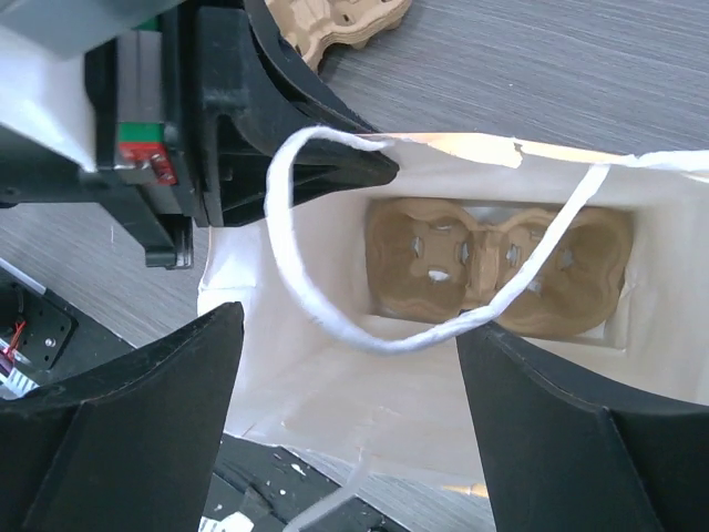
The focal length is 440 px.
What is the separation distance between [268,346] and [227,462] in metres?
0.306

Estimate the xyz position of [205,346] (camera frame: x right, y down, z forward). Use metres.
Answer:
(-0.040, 0.021, 0.113)

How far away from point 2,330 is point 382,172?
0.566 metres

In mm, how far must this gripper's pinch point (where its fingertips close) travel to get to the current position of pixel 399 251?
218

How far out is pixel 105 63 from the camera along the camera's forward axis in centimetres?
8.0

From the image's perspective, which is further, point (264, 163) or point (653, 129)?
point (653, 129)

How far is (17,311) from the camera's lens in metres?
0.527

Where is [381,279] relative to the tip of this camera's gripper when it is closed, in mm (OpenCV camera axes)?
(24, -6, 216)

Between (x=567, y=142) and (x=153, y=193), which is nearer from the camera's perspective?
(x=153, y=193)

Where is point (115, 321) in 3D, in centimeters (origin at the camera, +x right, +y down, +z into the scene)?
(-28.5, 6.7, 51.1)

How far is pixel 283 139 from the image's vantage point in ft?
0.394

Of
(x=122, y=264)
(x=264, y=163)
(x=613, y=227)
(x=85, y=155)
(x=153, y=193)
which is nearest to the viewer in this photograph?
(x=85, y=155)

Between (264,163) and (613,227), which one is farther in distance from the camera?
(613,227)

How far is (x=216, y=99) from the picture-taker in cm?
8.7

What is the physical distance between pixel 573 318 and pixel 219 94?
0.336 m

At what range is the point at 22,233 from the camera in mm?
568

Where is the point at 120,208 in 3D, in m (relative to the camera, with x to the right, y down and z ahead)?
(-0.058, -0.014, 0.107)

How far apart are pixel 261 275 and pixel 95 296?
0.429m

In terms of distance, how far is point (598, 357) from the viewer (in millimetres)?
321

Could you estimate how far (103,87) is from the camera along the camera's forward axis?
0.080 metres

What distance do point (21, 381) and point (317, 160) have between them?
1.894 ft

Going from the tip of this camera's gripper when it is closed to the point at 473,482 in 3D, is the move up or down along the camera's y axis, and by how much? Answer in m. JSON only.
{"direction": "down", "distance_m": 0.062}

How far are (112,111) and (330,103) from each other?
0.279 ft

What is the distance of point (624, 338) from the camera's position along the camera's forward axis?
1.070 feet

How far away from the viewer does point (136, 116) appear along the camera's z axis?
81 millimetres

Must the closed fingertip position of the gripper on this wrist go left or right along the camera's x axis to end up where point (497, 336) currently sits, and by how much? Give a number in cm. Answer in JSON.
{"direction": "right", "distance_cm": 3.9}

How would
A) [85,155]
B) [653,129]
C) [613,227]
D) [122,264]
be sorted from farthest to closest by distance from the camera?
[122,264], [653,129], [613,227], [85,155]
